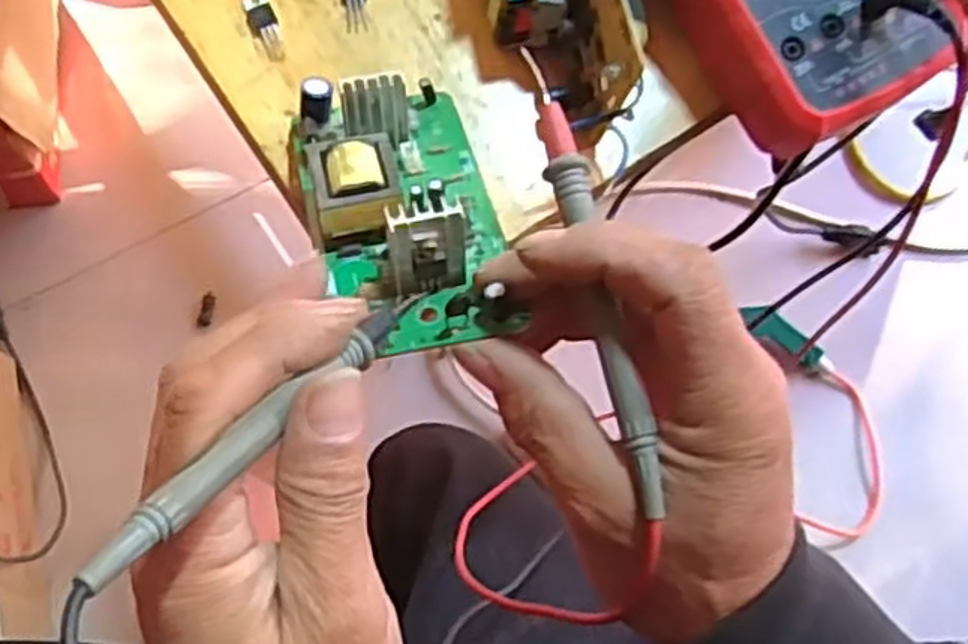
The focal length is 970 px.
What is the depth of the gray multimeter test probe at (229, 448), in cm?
25.4
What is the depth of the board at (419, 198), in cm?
33.2
